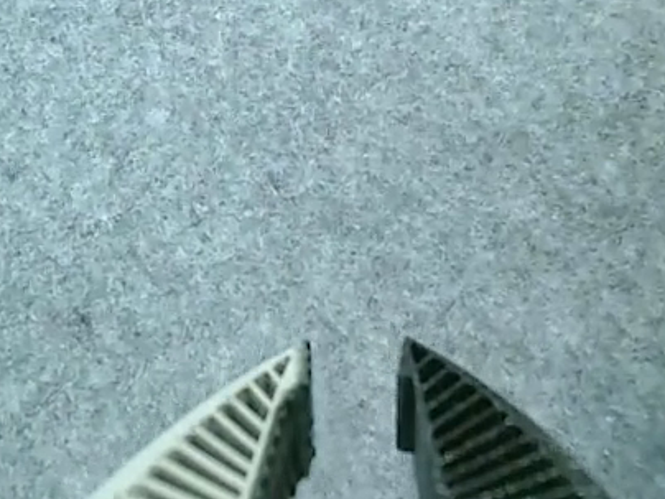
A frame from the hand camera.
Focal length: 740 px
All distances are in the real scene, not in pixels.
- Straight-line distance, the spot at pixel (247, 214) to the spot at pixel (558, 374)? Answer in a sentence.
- The distance separating the spot at pixel (247, 214) and the spot at pixel (558, 374) is roughly 4.2 in.
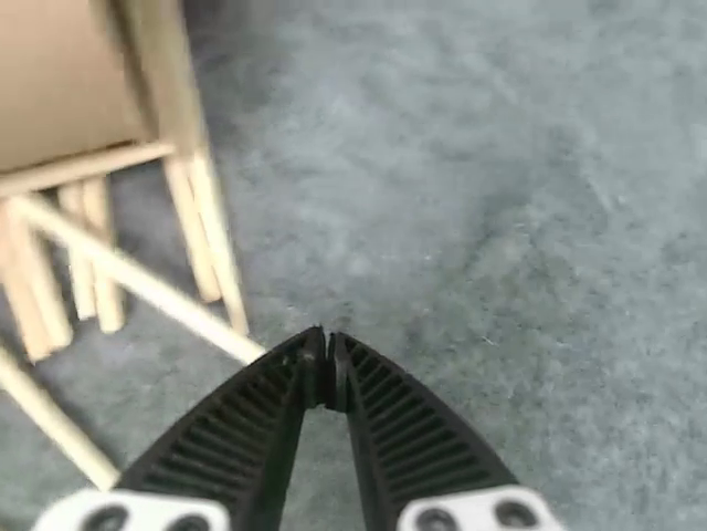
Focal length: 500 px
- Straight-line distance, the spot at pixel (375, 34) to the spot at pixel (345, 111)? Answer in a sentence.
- The distance separating the spot at pixel (375, 34) and the spot at pixel (345, 111) is roughly 1.2 in.
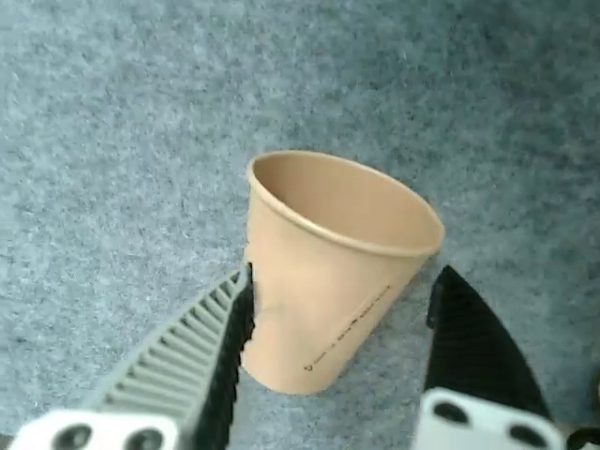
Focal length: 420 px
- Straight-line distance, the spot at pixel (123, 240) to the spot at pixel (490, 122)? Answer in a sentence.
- The distance separating the spot at pixel (123, 240) and the spot at pixel (490, 122) is roughly 6.8 in.
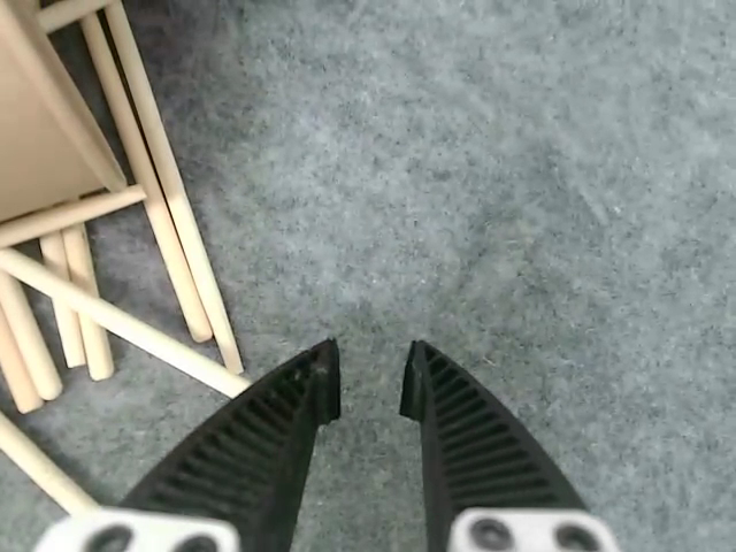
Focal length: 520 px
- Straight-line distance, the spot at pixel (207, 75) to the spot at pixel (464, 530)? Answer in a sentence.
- The distance separating the spot at pixel (207, 75) and the spot at pixel (464, 530) is roughly 5.8 in.
